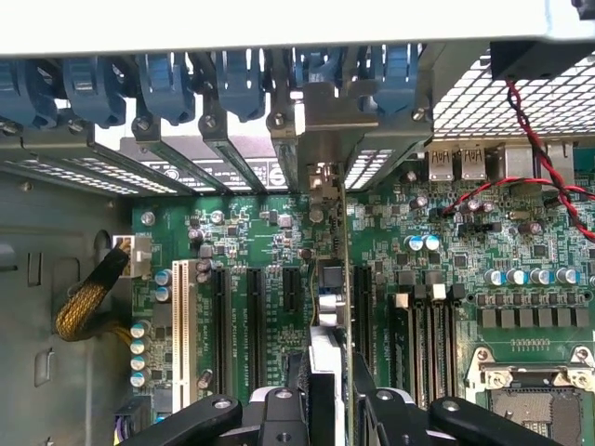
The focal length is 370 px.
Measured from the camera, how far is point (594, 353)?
207mm

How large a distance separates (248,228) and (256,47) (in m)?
0.154

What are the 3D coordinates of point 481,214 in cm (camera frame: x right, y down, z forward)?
(10.7, -0.8, 21.2)

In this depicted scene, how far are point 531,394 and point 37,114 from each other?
262mm

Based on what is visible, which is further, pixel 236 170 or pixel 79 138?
pixel 236 170

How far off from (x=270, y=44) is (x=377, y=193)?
0.523 feet

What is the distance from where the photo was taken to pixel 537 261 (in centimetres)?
21.1

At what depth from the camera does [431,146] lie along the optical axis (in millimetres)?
192

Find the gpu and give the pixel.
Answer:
(327, 289)

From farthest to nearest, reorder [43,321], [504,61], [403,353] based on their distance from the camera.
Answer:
1. [403,353]
2. [43,321]
3. [504,61]

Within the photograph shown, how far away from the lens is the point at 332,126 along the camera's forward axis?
105 millimetres

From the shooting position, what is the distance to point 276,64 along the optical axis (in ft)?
0.336

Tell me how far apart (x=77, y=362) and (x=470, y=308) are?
0.212 m

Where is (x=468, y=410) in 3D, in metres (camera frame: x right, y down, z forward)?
(0.047, 0.050, 0.100)

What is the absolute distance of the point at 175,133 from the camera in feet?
0.366

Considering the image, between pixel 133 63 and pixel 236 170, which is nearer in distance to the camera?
pixel 133 63

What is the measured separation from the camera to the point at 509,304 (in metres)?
0.209

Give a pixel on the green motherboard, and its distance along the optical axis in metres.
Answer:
[446, 280], 0.212 metres

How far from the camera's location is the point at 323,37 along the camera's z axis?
66 mm
